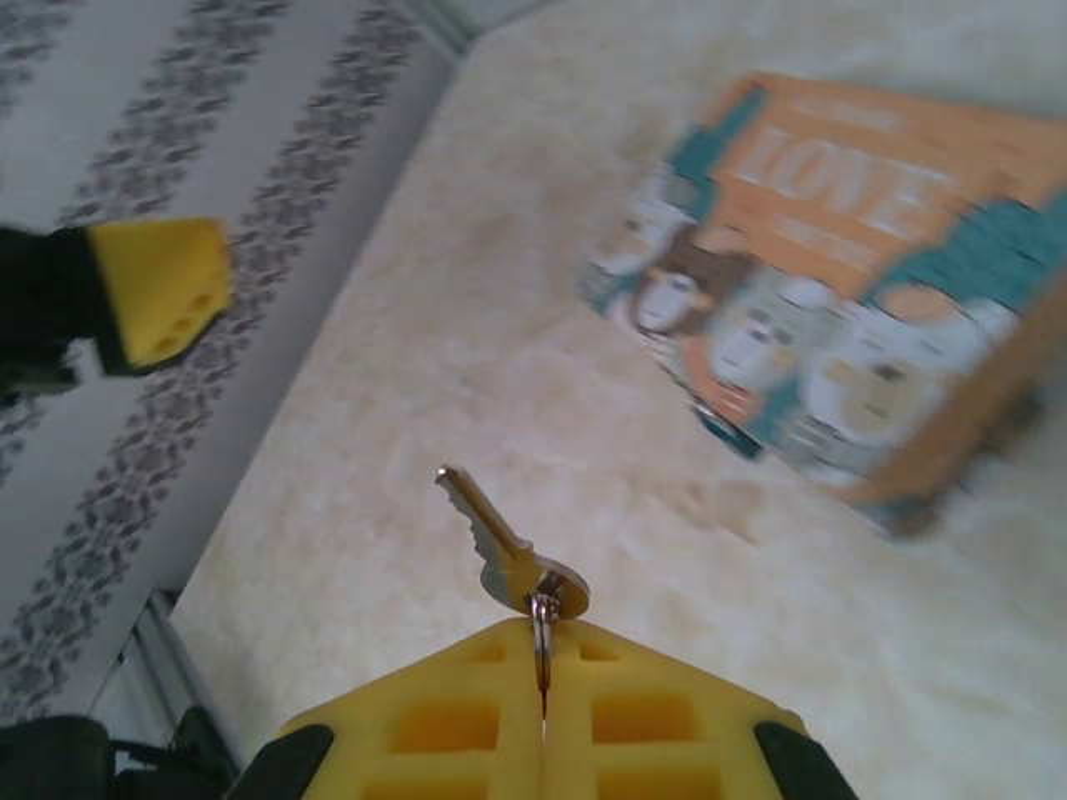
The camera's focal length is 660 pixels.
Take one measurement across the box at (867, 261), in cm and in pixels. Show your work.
Actual size: about 17.6 cm
Edge pixels: (694, 129), (1037, 391)
Size in the image = sqrt((1037 - 694)^2 + (391 - 129)^2) = 432 px
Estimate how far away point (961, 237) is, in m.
0.198
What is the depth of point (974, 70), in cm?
30.2
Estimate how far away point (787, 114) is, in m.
0.268
